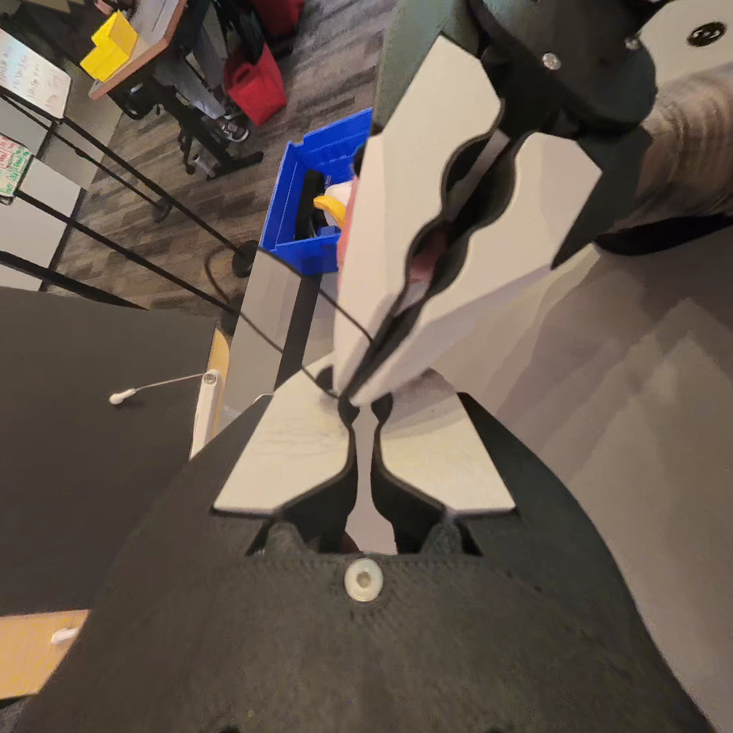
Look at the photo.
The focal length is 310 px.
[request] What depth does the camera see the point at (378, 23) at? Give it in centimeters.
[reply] 196.6 cm
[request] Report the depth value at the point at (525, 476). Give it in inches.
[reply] 2.7 in
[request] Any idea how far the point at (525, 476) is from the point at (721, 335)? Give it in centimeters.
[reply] 37.9 cm
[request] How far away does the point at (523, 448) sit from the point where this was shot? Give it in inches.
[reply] 3.0 in
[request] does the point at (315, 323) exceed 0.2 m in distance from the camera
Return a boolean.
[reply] true
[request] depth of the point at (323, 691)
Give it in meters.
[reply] 0.039 m
